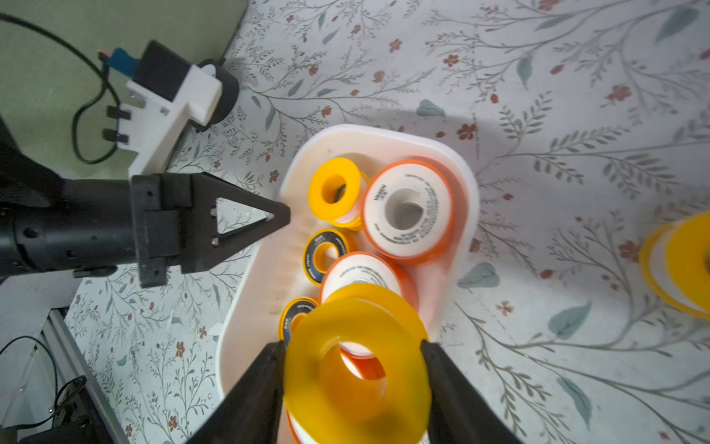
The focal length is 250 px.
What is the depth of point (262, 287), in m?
0.25
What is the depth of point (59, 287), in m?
0.53
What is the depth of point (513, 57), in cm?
23.5
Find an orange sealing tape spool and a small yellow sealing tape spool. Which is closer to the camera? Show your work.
Orange sealing tape spool: at (408, 208), depth ≈ 20.2 cm
Small yellow sealing tape spool: at (329, 238), depth ≈ 23.8 cm
Comparison: 20.2 < 23.8
Closer: orange sealing tape spool
